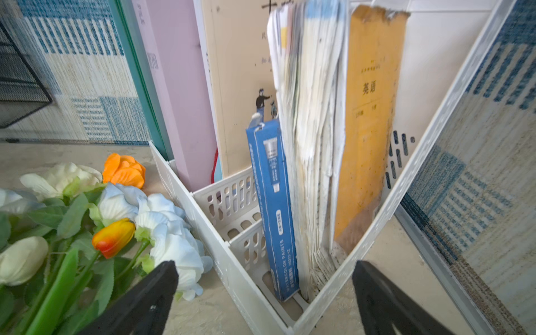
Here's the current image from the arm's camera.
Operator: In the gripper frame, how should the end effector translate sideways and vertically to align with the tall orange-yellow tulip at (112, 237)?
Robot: 19.7 centimeters left; 9.7 centimeters down.
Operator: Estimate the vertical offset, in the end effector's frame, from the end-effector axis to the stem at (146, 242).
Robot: 11.6 centimeters down.
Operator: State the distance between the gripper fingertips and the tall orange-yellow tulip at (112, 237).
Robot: Approx. 24.8 centimeters.
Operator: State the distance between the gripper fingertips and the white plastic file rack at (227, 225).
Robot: Approx. 21.2 centimeters.
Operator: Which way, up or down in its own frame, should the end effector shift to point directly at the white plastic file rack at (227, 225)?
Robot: Down.
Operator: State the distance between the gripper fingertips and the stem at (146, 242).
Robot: Approx. 23.7 centimeters.
